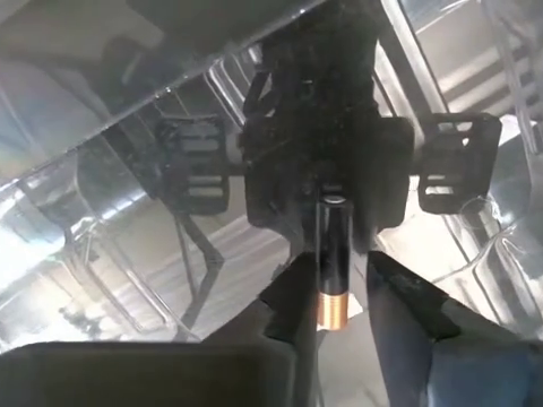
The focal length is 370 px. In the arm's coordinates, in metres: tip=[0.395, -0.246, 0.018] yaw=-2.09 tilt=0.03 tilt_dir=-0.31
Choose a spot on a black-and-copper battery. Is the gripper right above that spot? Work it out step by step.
Black-and-copper battery: pixel (334, 205)
Going straight down, the gripper lands at: (337, 270)
Offset right in the image ≈ -0.002 m
Offset up in the image ≈ 0.022 m
Image right, in the arm's axes = (cos(yaw), sin(yaw)) = (cos(-2.09), sin(-2.09)) = (-0.496, -0.868)
Image up, in the arm's axes = (-sin(yaw), cos(yaw)) = (0.868, -0.496)
Move = offset right × image right + offset up × image up = -0.002 × (-0.496, -0.868) + 0.022 × (0.868, -0.496) = (0.020, -0.009) m
Goal = tip + move = (0.395, -0.246) + (0.020, -0.009) = (0.415, -0.255) m
Length of the move = √(0.020² + (-0.009)²) = 0.022 m
Lined up (within 0.02 m)? 0.022 ≥ 0.02, so no
